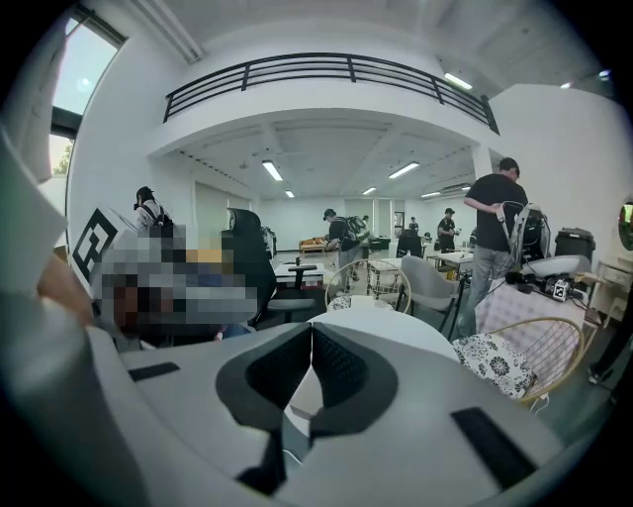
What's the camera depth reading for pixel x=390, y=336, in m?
0.40
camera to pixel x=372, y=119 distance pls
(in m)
1.47
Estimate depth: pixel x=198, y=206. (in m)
2.80
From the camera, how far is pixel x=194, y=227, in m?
2.69
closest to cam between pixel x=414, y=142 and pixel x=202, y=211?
pixel x=414, y=142
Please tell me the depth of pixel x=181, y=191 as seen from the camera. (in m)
2.24
